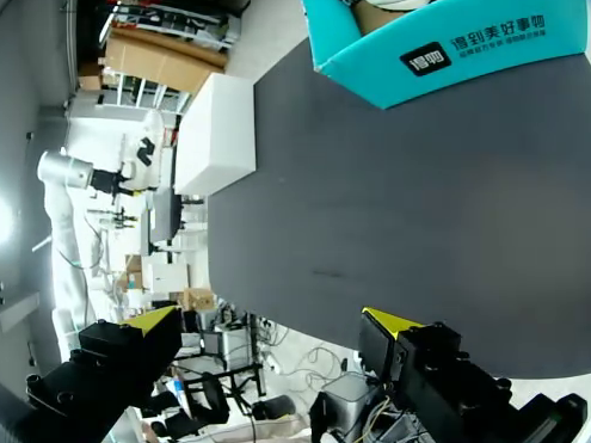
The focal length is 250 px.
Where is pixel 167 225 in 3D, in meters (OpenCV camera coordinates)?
(-0.946, 0.025, 1.713)

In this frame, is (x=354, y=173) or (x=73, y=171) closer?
(x=354, y=173)

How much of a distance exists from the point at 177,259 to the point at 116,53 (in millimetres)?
3387

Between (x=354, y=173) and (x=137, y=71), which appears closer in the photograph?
(x=354, y=173)

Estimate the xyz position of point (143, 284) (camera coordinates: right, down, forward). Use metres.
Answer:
(-2.550, 1.084, 3.642)

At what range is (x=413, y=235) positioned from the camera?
34.3 centimetres

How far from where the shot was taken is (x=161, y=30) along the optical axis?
2.199 metres

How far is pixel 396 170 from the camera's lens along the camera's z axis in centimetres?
36.5

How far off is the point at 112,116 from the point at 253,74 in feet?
11.283

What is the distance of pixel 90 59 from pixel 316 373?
18.563ft

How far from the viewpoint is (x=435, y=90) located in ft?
0.981

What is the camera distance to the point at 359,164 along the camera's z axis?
421mm

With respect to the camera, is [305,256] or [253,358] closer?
[305,256]

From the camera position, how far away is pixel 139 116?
13.204 ft

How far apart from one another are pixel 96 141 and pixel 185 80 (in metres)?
2.268

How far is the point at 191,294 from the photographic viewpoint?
2.858 meters

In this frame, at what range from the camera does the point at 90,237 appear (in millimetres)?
1357
